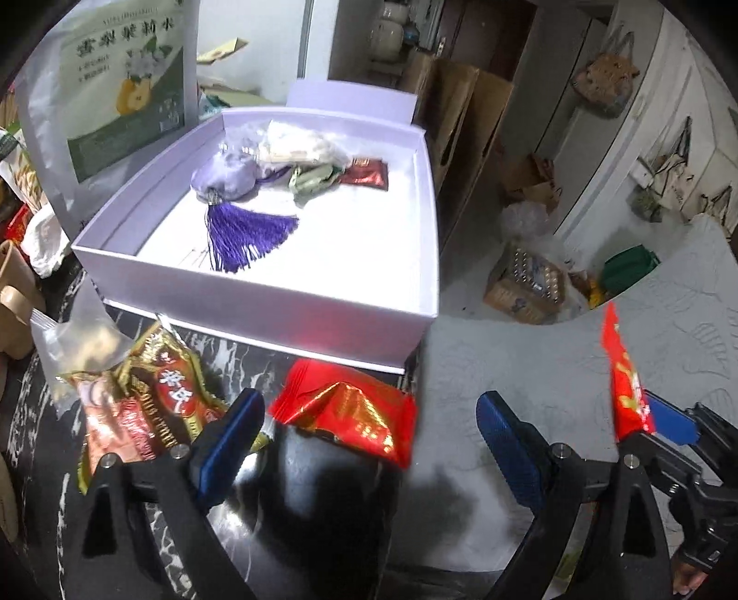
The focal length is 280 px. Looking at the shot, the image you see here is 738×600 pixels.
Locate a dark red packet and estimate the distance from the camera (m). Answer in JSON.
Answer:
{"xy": [366, 173], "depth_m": 0.252}

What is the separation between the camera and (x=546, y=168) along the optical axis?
1331 mm

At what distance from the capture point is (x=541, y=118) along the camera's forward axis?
5.631ft

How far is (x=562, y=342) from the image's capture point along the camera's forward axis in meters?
0.415

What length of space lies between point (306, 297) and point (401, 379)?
7.9 centimetres

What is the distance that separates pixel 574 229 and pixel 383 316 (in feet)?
4.888

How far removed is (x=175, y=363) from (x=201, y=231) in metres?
0.124

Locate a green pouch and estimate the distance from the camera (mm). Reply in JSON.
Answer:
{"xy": [313, 183], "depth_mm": 220}

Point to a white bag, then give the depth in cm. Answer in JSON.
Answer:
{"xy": [300, 145], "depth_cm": 20.4}

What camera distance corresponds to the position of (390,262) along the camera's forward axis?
204 millimetres

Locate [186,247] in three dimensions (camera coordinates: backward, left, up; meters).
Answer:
(-0.179, 0.138, 0.049)

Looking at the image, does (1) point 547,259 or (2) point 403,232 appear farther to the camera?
(1) point 547,259

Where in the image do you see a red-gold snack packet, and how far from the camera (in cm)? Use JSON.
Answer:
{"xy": [350, 415], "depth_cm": 11.5}

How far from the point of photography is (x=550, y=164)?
1347 millimetres

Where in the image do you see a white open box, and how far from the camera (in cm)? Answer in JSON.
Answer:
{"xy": [258, 295], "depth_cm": 11.5}

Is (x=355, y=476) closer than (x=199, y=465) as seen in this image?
No

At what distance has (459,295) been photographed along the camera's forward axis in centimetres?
119.6

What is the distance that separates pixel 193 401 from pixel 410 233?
18.1 centimetres

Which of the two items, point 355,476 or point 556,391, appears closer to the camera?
point 355,476

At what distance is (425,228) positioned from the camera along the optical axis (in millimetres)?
165

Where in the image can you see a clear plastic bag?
[78,341]

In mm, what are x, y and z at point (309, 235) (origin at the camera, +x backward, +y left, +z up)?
(-205, 44, 58)

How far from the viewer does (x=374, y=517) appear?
0.116 meters
